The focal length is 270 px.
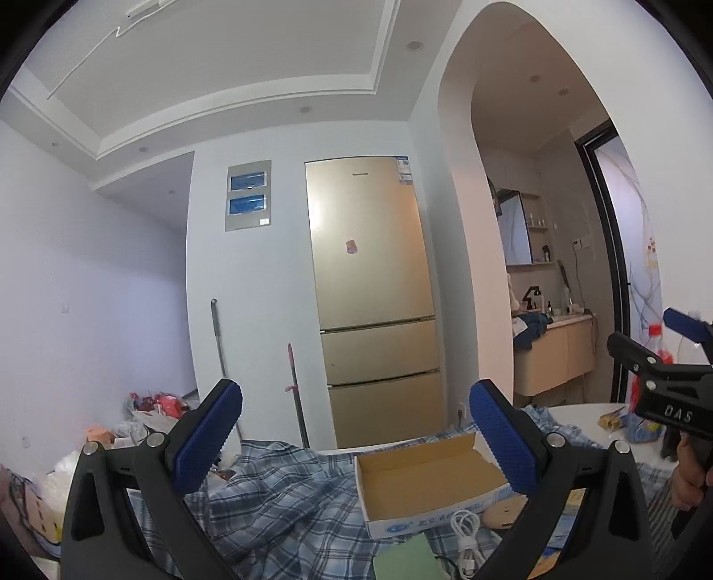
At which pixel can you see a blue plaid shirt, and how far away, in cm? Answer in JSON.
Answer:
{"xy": [285, 495], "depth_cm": 34.0}

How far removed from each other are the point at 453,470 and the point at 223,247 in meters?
1.781

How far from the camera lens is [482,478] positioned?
0.347 metres

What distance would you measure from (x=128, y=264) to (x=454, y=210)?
3.255 metres

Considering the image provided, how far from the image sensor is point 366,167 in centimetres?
123.7

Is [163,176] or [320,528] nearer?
[320,528]

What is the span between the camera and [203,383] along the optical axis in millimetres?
1603

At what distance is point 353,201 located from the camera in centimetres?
122.3

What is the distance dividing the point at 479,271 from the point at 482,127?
1.276 metres

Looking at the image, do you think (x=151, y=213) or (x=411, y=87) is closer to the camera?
(x=411, y=87)

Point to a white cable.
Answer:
(466, 531)

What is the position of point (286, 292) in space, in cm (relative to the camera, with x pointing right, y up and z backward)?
(-43.7, 5.8, -168.6)

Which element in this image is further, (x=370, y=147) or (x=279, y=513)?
(x=370, y=147)

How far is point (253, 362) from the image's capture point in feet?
5.394

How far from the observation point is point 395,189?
1245 millimetres

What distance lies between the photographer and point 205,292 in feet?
5.375

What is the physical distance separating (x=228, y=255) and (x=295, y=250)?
18.14 inches

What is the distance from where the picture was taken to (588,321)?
1370 mm

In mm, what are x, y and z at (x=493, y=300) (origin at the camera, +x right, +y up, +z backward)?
(736, 6, -1338)
